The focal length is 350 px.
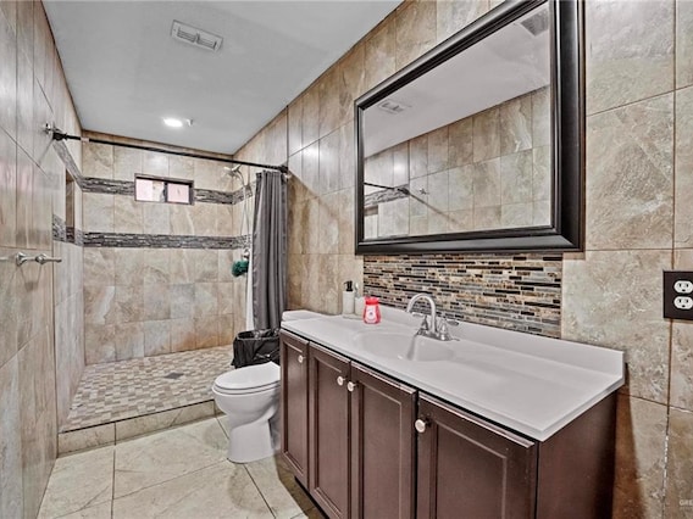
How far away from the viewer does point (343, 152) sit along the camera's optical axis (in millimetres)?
2306

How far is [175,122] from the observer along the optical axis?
3.44 metres

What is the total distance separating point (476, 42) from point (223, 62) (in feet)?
5.69

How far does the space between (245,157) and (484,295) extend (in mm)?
3485

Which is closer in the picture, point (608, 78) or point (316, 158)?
point (608, 78)

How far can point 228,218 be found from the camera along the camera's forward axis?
4.44m

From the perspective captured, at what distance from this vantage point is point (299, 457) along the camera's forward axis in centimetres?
169

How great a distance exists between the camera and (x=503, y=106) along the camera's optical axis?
134 centimetres

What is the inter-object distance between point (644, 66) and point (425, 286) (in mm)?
1098

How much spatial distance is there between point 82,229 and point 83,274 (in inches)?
18.0

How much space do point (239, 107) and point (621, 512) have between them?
136 inches

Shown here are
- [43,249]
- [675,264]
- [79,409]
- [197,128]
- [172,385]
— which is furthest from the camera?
[197,128]

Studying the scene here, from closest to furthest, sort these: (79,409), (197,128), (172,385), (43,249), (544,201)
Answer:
(544,201)
(43,249)
(79,409)
(172,385)
(197,128)

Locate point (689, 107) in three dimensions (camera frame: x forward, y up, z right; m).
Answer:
(0.88, 0.40, 0.90)

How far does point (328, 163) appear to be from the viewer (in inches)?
97.1

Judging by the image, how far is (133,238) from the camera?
3.90 meters

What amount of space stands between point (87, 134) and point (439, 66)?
3.75m

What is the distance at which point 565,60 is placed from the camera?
1119 mm

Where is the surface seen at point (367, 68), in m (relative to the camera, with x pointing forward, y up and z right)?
(2.08, 1.14, 0.13)

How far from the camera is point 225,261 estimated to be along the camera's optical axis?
14.5ft

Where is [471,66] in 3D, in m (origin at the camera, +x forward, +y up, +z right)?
(1.46, 0.82, 0.53)

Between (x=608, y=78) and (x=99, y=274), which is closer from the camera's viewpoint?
(x=608, y=78)
